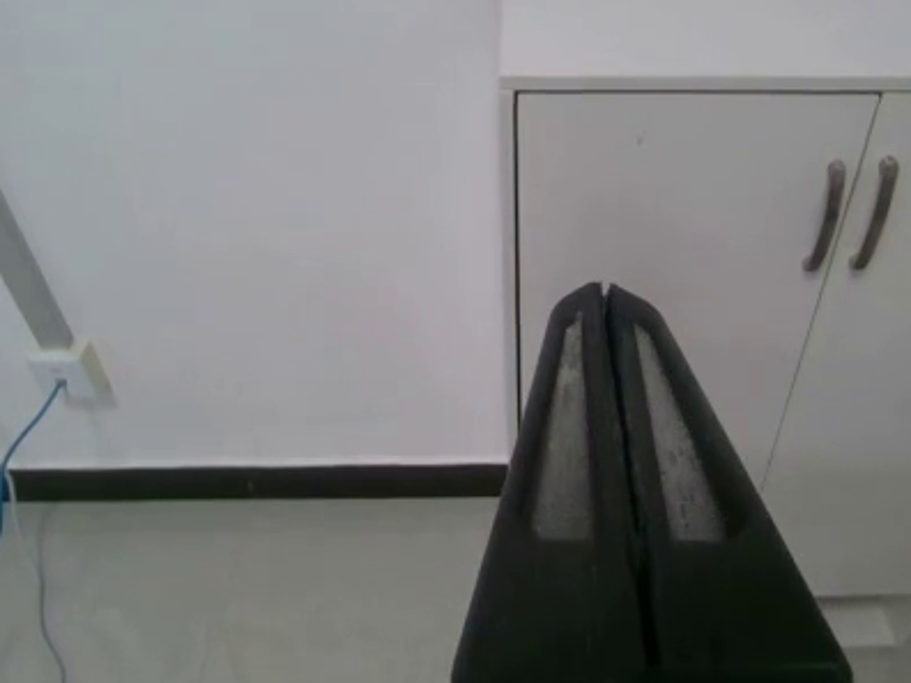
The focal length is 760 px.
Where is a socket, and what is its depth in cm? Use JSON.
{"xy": [72, 366], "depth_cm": 96.8}
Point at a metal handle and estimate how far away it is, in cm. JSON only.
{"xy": [891, 162], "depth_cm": 53.8}
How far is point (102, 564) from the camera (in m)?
1.096
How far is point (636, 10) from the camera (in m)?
0.597
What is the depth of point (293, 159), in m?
0.821
